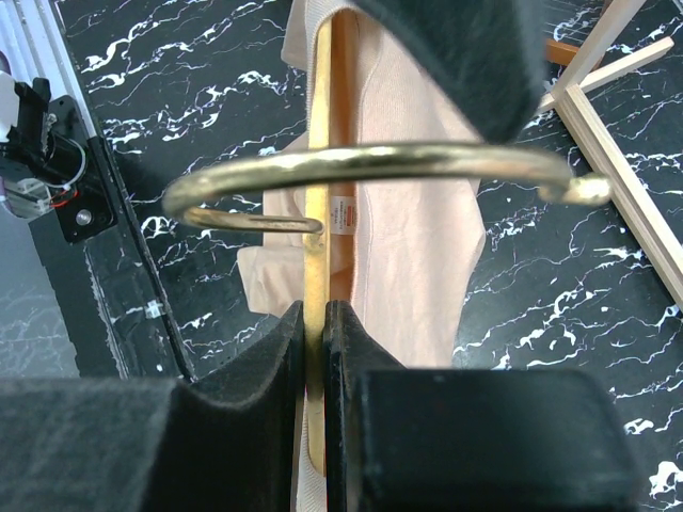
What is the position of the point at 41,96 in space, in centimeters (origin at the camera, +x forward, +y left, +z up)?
(44.6, 32.4, 17.6)

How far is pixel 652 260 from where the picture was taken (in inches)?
17.44

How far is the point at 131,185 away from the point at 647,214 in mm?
591

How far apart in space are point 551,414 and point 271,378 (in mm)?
58

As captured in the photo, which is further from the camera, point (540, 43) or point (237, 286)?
point (237, 286)

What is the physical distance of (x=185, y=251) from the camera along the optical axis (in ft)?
1.67

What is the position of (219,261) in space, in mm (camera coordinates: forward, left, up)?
(503, 147, -2)

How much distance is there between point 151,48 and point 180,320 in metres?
0.37

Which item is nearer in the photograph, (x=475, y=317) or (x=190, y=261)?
(x=475, y=317)

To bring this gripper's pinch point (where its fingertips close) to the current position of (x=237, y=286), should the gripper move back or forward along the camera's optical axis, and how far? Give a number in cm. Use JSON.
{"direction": "forward", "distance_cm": 34.7}

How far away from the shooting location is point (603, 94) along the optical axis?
0.49 meters

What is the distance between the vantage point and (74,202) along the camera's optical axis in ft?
1.74

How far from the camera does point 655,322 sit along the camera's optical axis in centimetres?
44.2

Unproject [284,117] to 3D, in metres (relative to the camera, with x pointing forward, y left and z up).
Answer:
(0.524, 0.072, 0.178)

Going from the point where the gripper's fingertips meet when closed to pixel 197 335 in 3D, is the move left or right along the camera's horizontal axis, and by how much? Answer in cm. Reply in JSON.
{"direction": "left", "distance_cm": 16.1}

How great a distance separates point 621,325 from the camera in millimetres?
445

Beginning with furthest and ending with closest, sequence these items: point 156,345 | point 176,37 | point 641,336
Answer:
1. point 176,37
2. point 156,345
3. point 641,336

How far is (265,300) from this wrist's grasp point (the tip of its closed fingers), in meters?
0.34

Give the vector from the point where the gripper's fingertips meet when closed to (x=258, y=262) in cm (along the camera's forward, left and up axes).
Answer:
(32.5, 8.6, 1.3)

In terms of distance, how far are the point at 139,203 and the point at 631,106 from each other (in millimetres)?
603

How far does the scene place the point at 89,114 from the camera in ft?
1.82

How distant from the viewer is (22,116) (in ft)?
1.37

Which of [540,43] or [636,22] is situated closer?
[540,43]

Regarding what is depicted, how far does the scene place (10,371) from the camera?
51.0cm

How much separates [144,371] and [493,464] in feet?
1.76

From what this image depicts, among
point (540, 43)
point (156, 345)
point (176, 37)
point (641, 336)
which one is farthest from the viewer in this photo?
point (176, 37)

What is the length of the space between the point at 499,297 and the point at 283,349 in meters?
0.41
